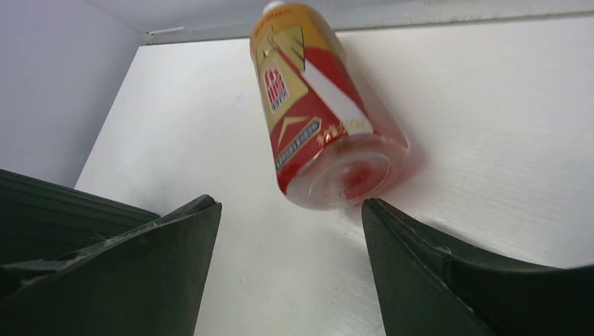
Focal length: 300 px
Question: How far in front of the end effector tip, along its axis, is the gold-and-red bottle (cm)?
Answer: 1.9

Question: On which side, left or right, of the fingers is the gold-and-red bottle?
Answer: right

